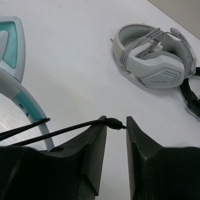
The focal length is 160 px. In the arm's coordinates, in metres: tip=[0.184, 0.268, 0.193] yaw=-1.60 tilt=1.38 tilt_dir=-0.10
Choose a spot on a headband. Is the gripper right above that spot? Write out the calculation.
Headband: at (14, 94)
Where the gripper would land: (86, 153)
Offset right in the image ≈ -0.077 m
Offset up in the image ≈ -0.001 m
Image right, in the arm's axes = (cos(yaw), sin(yaw)) = (cos(-1.60), sin(-1.60)) = (-0.029, -1.000)
Image up, in the arm's axes = (-sin(yaw), cos(yaw)) = (1.000, -0.029)
Move = offset right × image right + offset up × image up = -0.077 × (-0.029, -1.000) + (-0.001) × (1.000, -0.029) = (0.001, 0.077) m
Goal = tip + move = (0.184, 0.268) + (0.001, 0.077) = (0.185, 0.345) m
Distance to move = √(0.001² + 0.077²) = 0.077 m
Lined up (within 0.02 m)? 0.077 ≥ 0.02, so no
